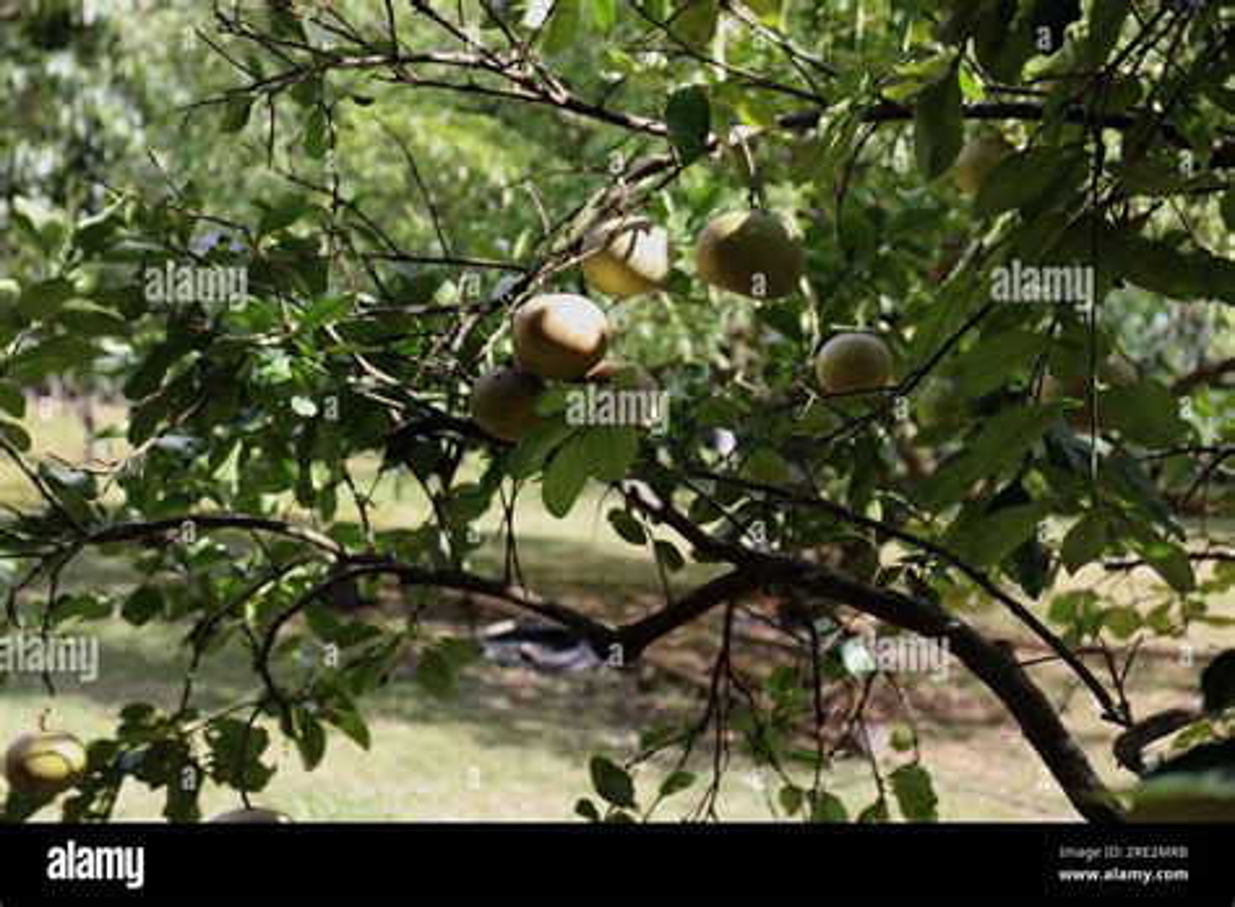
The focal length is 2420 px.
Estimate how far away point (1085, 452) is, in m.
2.27
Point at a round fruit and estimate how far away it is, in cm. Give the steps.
Position in the image: (751, 254)
Opposite edges: (696, 243), (803, 264)
Span in the image = sqrt((803 - 696)**2 + (264 - 243)**2) = 109 px
Actual span ~ 11.1 cm
Depth = focal length * actual span / span in the image = 2420 * 11.1 / 109 = 246.4 cm
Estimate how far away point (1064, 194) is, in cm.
199.9
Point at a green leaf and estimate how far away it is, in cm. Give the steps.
Position in the image: (939, 123)
Opposite edges: (931, 178), (949, 69)
Span in the image = sqrt((949 - 931)**2 + (178 - 69)**2) = 110 px
Actual span ~ 9.5 cm
Depth = focal length * actual span / span in the image = 2420 * 9.5 / 110 = 209.0 cm
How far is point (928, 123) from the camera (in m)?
2.07
